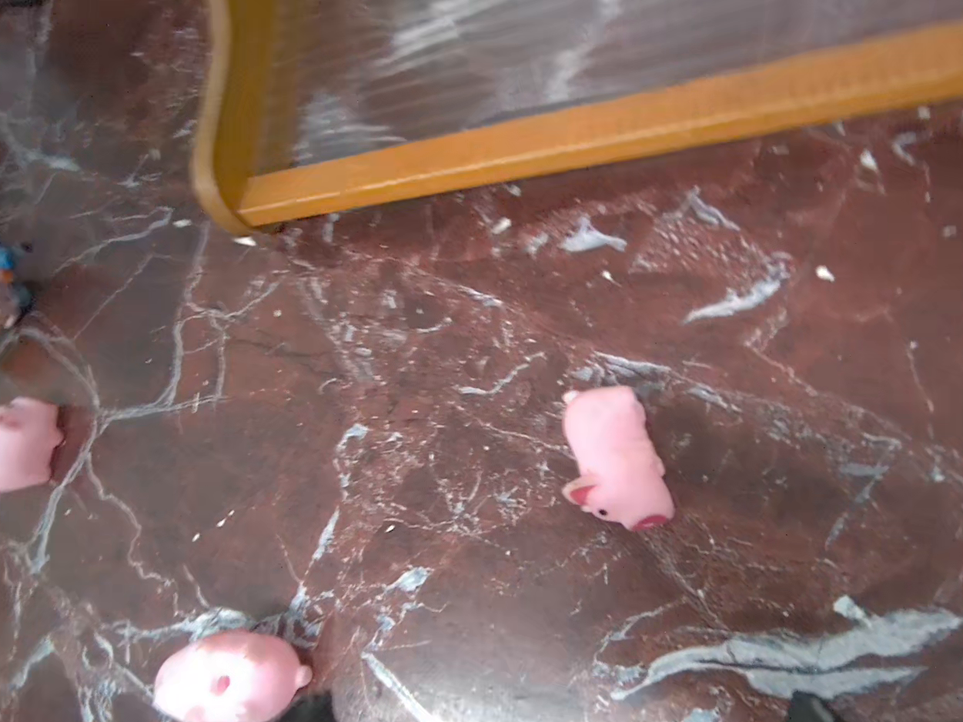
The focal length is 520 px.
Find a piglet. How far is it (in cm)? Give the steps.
Position in the image: (621, 490)
Edges: (590, 390), (625, 526)
Apparent span = sqrt((625 - 590)**2 + (526 - 390)**2) = 140 px
Physical span ~ 4.2 cm
Depth = focal length * physical span / apparent span = 520 * 4.2 / 140 = 15.6 cm
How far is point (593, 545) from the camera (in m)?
0.183
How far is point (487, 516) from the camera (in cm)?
19.7
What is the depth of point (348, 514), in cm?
21.6
